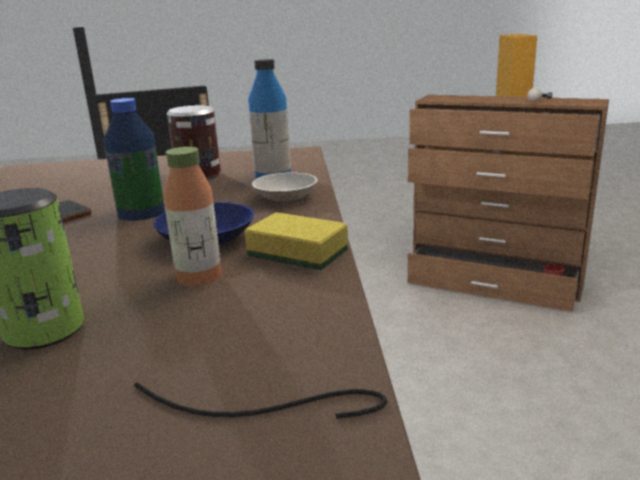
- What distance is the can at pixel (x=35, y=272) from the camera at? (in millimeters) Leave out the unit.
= 461
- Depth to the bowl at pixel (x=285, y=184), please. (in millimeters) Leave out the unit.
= 865
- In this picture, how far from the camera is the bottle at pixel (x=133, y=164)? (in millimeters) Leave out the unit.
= 747
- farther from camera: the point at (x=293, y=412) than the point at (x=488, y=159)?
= no
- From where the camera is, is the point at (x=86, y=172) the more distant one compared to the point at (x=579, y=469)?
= no
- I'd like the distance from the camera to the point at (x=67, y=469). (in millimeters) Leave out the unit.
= 354
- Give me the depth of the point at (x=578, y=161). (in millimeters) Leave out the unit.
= 1991
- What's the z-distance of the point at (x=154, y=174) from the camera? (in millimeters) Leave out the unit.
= 771
